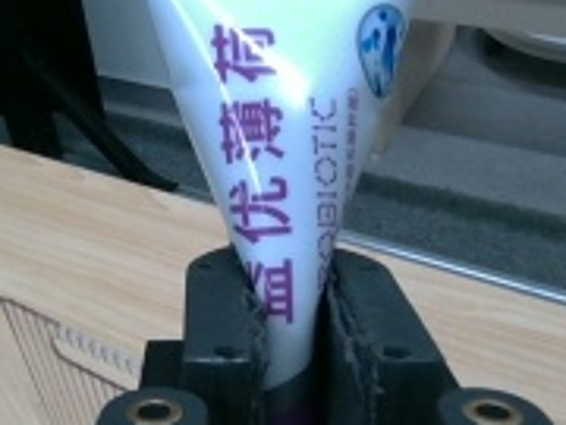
Of the surface at x=391, y=177 and the surface at x=375, y=77, the lower depth value goes to the surface at x=375, y=77.
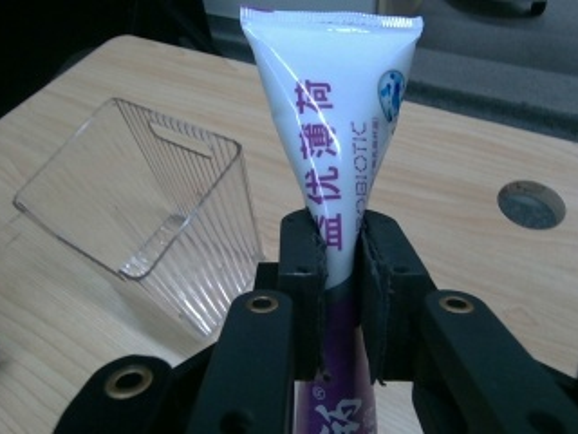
Of the surface at x=369, y=324 and the surface at x=492, y=118, the lower depth value goes to the surface at x=369, y=324.
